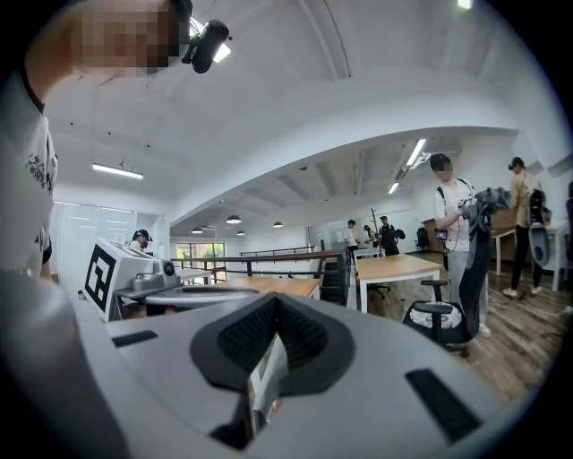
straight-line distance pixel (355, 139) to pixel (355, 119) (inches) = 11.5
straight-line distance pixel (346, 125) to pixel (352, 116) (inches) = 5.5
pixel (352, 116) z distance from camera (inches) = 46.8
